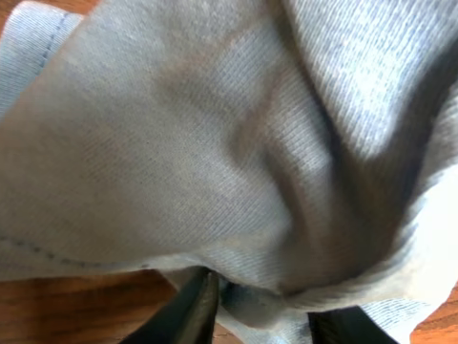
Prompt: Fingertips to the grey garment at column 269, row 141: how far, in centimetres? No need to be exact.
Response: 5 centimetres

